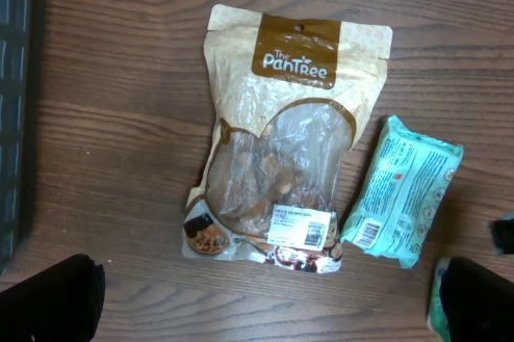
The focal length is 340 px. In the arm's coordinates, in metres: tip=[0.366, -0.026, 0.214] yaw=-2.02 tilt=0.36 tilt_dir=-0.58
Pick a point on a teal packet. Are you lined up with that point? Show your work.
Teal packet: at (416, 160)
Spot straight below the gripper: (249, 171)
Gap right in the image ≈ 0.145 m
Gap up in the image ≈ 0.011 m
Image right, in the arm's axes = (cos(yaw), sin(yaw)) = (cos(-2.02), sin(-2.02)) = (-0.434, -0.901)
Image up, in the arm's axes = (-sin(yaw), cos(yaw)) = (0.901, -0.434)
Move = gap right * image right + gap up * image up = 0.145 * (-0.434, -0.901) + 0.011 * (0.901, -0.434) = (-0.053, -0.135) m
Goal = tip + move = (0.366, -0.026) + (-0.053, -0.135) = (0.313, -0.161) m
Length of the move = sqrt((-0.053)^2 + (-0.135)^2) = 0.145 m
Lined up (within 0.02 m)? 0.145 >= 0.02, so no
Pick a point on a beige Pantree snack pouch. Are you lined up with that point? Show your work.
Beige Pantree snack pouch: at (298, 70)
Spot straight below the gripper: (249, 171)
Gap right in the image ≈ 0.039 m
Gap up in the image ≈ 0.085 m
Image right, in the arm's axes = (cos(yaw), sin(yaw)) = (cos(-2.02), sin(-2.02)) = (-0.434, -0.901)
Image up, in the arm's axes = (-sin(yaw), cos(yaw)) = (0.901, -0.434)
Move = gap right * image right + gap up * image up = 0.039 * (-0.434, -0.901) + 0.085 * (0.901, -0.434) = (0.060, -0.072) m
Goal = tip + move = (0.366, -0.026) + (0.060, -0.072) = (0.426, -0.098) m
Length of the move = sqrt(0.060^2 + (-0.072)^2) = 0.094 m
Lined up (within 0.02 m)? 0.094 >= 0.02, so no
